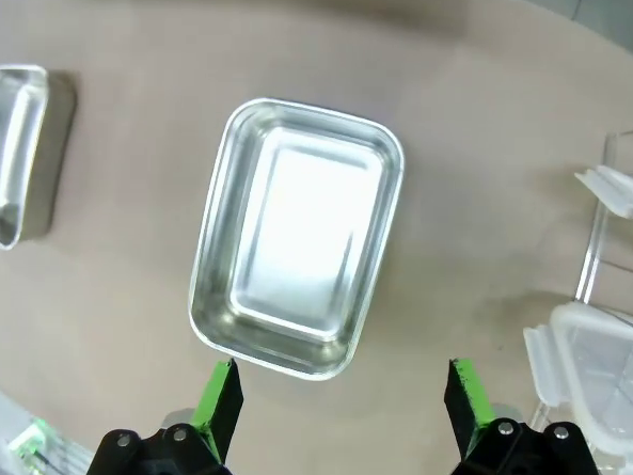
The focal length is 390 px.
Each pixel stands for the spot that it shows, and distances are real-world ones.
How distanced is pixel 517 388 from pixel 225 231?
0.935 ft

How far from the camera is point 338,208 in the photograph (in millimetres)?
303

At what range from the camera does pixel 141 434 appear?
0.358 metres

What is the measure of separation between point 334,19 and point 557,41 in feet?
0.646

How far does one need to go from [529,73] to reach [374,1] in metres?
0.143

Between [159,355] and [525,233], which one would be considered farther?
[159,355]

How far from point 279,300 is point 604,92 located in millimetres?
343

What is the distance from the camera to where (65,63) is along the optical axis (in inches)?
13.13

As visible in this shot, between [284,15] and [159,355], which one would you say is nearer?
[284,15]

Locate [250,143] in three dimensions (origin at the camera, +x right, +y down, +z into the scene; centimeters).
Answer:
(-5.2, -7.4, 29.6)

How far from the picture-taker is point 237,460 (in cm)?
34.3

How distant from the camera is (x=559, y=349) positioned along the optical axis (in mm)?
209

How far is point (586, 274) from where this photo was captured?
27.6cm

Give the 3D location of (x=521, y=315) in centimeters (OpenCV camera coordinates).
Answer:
(17.1, 6.4, 28.9)

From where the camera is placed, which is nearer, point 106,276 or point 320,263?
point 320,263

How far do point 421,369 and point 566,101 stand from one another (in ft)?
0.856

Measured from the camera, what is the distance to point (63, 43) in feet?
1.090

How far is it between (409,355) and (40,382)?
1.454ft

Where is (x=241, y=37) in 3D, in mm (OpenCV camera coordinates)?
(-65, -174, 304)

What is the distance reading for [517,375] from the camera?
0.293 metres

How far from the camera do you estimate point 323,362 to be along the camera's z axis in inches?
11.39
